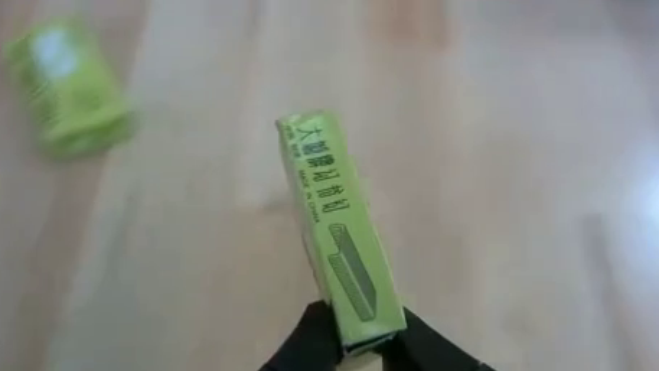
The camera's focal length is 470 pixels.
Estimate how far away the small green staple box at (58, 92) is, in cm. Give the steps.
Actual size: about 2.9 cm
Edges: (29, 106), (109, 70)
Size in pixels = sqrt((109 - 29)^2 + (106 - 70)^2) = 88 px
Depth = focal length * actual size / size in pixels = 470 * 2.9 / 88 = 15.5 cm
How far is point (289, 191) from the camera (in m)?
0.166
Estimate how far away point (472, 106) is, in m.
0.198
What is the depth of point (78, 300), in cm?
13.9
